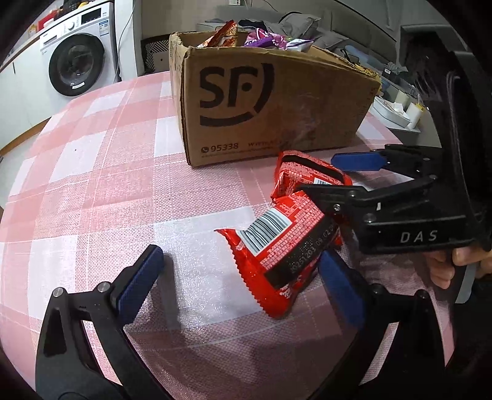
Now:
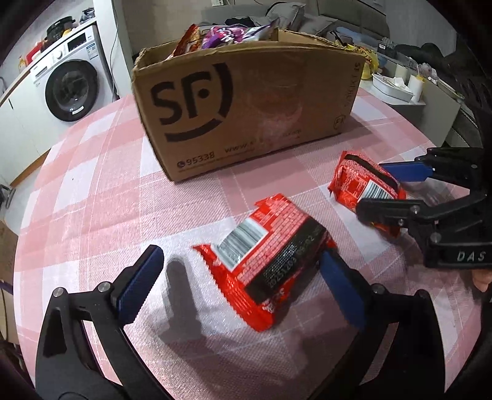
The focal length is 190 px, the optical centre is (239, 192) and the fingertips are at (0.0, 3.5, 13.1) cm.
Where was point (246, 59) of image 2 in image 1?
[289, 65]
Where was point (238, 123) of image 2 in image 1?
[266, 121]
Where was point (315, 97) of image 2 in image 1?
[334, 112]
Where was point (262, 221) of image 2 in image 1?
[287, 213]
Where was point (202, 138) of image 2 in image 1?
[231, 128]
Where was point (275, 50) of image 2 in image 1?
[313, 63]
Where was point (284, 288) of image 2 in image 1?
[302, 275]
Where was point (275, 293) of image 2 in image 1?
[294, 279]
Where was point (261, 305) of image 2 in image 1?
[279, 290]
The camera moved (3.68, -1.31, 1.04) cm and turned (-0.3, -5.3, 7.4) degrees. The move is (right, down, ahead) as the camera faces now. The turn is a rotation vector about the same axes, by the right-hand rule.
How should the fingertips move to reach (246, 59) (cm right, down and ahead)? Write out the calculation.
Same point in image 1: (289, 65)
Lens distortion: too large to triangulate
Estimated depth ≈ 12.1 cm
Right of the camera ≈ 0.5 cm
Down from the camera ≈ -10.4 cm
Offset = (right, down, depth) - fingertips = (0.5, -10.4, 12.1) - (0.0, 3.5, 13.1) = (0.5, -13.9, -1.0) cm
Between the fingers? no
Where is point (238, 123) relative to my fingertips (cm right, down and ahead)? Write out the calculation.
Same point in image 1: (266, 121)
Lens distortion: small
Corrected for the turn = (266, 121) rotated by (0.3, 5.3, -7.4) degrees = (275, 115)
Disparity in x = 275 - 238 = 37 px
Pixels from centre = 275 - 239 = 36 px
Depth = (focal length · move right - pixels from centre · move ahead) / disparity = (190 · 3.68 - 36 · 1.04) / 37 = (699.2 - 37.44) / 37 = 661.76 / 37 = 17.9 cm
Right of the camera ≈ -0.2 cm
Down from the camera ≈ -6.9 cm
Offset = (right, down, depth) - fingertips = (-0.2, -6.9, 17.9) - (0.0, 3.5, 13.1) = (-0.2, -10.4, 4.8) cm
Between the fingers? no
